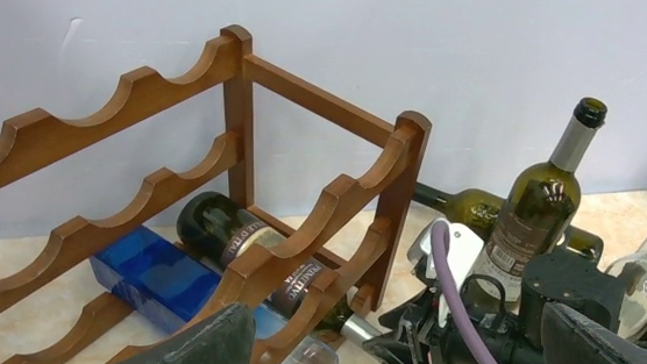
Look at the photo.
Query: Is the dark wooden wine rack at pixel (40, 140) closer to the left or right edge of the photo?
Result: left
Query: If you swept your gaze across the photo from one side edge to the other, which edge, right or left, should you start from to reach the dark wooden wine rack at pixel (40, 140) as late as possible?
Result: right
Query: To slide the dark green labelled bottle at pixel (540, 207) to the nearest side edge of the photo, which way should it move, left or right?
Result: right
